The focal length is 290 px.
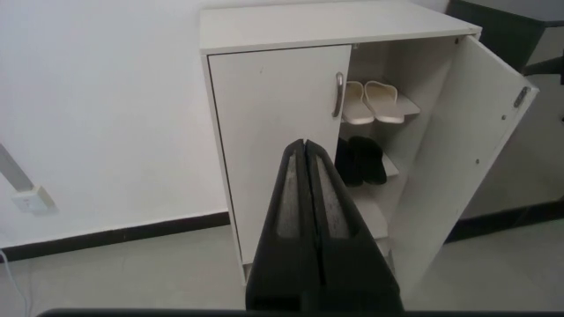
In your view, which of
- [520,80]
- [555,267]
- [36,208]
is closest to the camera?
[520,80]

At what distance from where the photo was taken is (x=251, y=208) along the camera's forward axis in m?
0.644

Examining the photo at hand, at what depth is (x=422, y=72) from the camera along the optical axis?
64.2 centimetres

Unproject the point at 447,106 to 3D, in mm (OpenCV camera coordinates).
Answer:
(339, -113, 583)

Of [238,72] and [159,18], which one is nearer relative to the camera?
[238,72]

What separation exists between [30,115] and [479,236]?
1.412 meters

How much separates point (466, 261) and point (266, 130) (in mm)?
892

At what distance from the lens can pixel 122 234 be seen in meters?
0.953

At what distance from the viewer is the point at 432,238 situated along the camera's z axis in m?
0.698

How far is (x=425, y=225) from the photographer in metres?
0.715

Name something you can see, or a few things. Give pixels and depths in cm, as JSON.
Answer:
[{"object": "open door", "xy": [477, 151], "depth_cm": 53.1}]

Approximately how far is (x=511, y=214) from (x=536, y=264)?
0.178 metres

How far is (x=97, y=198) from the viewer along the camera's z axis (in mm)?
854

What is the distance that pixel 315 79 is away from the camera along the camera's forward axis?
1.579 feet

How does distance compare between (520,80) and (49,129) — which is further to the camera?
(49,129)

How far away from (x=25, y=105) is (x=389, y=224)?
99.4cm

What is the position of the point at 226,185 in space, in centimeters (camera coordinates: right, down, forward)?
(-11.0, 4.6, 57.1)

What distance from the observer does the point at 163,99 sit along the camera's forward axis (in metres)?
0.710
